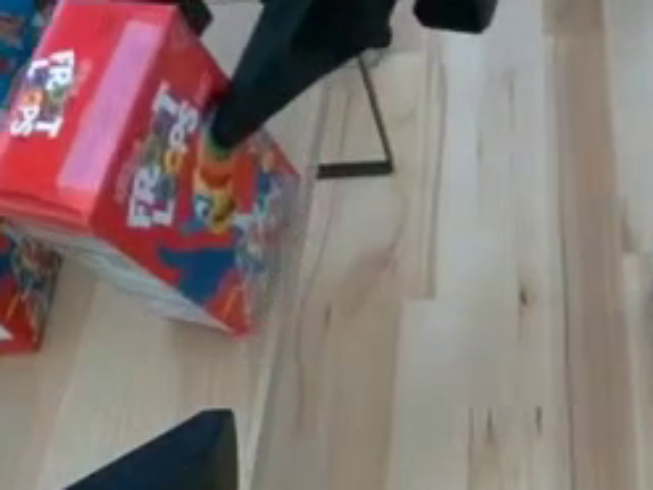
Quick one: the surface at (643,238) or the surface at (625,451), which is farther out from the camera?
The surface at (643,238)

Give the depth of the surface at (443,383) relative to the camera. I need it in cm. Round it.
48 centimeters

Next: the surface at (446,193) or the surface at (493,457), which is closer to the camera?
The surface at (493,457)

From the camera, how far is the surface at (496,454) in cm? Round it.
45 centimeters

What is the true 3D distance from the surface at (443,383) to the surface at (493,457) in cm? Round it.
5 centimeters

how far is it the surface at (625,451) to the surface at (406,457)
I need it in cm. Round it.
12 centimeters

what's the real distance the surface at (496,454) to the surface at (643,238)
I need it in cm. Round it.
16 centimeters

